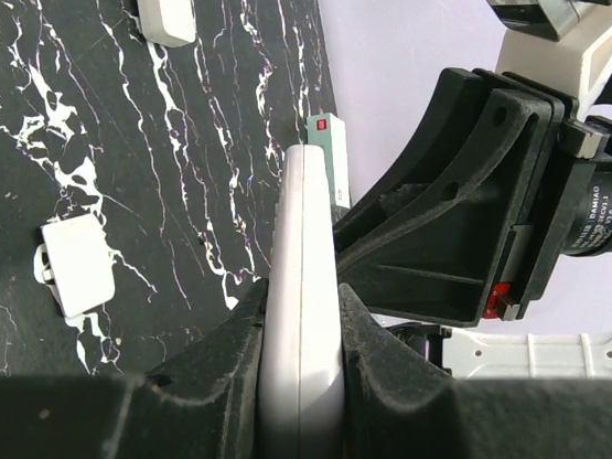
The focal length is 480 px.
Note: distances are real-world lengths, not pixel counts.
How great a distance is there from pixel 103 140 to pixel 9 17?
0.075 meters

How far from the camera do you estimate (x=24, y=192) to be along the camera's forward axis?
0.230 metres

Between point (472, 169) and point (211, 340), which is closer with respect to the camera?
point (211, 340)

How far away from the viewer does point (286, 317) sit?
10.0cm

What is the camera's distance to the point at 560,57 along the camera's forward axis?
7.01 inches

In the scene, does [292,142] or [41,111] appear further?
[292,142]

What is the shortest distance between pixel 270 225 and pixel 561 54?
0.330 metres

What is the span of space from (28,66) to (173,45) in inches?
4.64

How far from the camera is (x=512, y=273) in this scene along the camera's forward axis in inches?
7.95

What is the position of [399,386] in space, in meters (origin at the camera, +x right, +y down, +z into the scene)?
(0.014, 0.024, 0.072)

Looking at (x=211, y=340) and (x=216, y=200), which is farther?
(x=216, y=200)

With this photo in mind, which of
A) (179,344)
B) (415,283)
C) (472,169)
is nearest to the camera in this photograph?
(472,169)

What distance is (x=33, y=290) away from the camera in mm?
230

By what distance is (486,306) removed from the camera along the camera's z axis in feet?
0.680

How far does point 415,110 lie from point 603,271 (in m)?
0.373

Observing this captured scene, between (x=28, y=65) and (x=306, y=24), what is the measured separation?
0.434 metres

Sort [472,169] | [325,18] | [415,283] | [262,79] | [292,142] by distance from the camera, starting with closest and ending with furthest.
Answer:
[472,169] < [415,283] < [262,79] < [292,142] < [325,18]

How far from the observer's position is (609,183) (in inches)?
7.71

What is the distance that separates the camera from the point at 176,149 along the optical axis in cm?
34.2

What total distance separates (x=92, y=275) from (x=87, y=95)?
10.1cm

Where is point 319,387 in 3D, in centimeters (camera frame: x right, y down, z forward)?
(0.2, 2.9, 8.6)

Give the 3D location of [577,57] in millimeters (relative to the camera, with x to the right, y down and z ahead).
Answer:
(99, -63, 172)

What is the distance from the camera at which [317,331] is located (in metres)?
0.096
